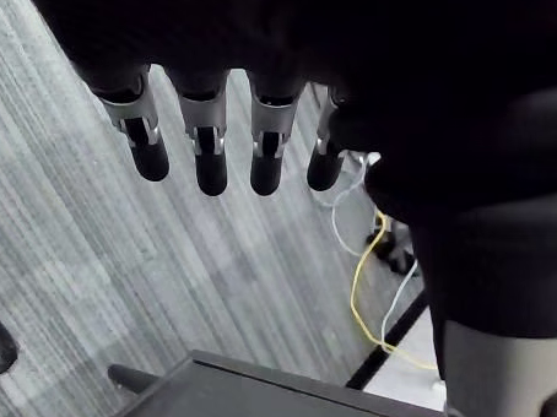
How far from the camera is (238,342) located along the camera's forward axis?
0.749 meters

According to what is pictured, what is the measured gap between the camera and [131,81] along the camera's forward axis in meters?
0.097

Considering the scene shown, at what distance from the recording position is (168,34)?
0.211 ft

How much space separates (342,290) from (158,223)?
50.8 centimetres

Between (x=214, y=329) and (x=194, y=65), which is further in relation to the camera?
(x=214, y=329)

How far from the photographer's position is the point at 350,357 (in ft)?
3.071

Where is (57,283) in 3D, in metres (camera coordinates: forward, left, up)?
(0.567, 0.344, -0.118)

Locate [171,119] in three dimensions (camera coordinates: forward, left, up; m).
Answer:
(0.724, 0.204, 0.167)

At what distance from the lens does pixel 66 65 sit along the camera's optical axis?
0.620 meters

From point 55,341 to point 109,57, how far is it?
0.617 meters

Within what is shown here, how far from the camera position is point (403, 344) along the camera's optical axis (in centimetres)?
98.0

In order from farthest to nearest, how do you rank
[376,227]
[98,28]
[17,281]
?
[376,227] → [17,281] → [98,28]

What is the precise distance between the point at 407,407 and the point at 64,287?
0.545 meters

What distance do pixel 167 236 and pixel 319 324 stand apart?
436mm

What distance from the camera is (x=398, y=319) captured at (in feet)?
3.520

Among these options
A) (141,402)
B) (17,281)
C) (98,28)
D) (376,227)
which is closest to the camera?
(98,28)

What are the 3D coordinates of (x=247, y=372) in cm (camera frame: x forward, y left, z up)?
(34.9, 3.1, -16.1)

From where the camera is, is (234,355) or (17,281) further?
(234,355)

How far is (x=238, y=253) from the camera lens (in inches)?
30.66

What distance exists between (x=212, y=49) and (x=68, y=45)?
0.094 feet

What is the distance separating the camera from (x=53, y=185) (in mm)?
584

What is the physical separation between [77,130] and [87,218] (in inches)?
5.66

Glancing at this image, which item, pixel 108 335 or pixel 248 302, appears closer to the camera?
pixel 108 335
